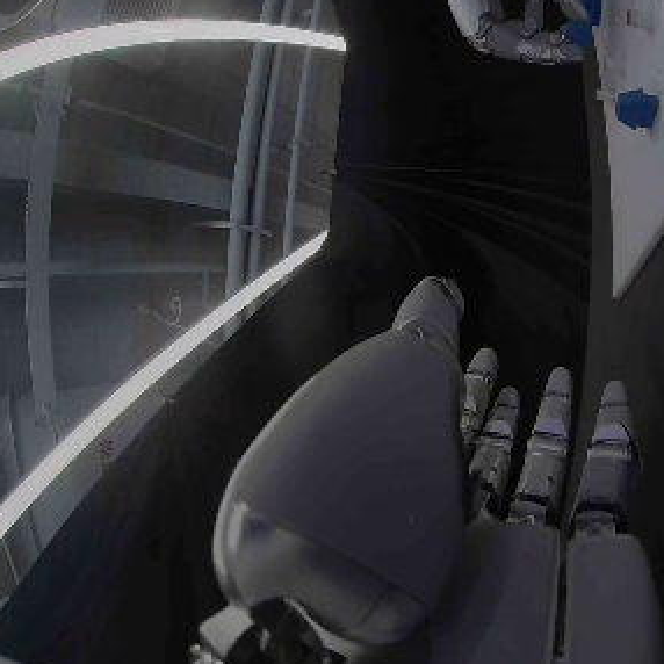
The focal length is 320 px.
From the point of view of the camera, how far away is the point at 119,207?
1901mm

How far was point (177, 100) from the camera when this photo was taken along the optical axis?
2059mm

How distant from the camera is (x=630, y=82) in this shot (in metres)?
0.116

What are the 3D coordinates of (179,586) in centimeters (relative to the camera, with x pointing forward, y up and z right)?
(60.5, -45.1, -35.7)

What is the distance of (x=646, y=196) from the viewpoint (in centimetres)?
10.5

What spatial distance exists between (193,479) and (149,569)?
0.233 meters

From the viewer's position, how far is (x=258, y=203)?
2.466 m

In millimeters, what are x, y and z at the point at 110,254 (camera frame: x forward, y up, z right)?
(1915, 392, -1536)

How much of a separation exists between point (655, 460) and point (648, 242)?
8.6 centimetres

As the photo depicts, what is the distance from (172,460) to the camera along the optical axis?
842 millimetres

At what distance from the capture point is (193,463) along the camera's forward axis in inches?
33.26

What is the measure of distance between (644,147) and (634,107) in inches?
1.04

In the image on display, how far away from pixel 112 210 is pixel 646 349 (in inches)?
98.36

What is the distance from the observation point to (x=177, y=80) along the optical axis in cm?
200.8

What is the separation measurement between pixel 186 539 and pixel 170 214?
2.095 m

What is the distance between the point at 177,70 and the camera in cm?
197.9

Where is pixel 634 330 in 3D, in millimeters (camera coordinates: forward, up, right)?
(123, -2, 165)
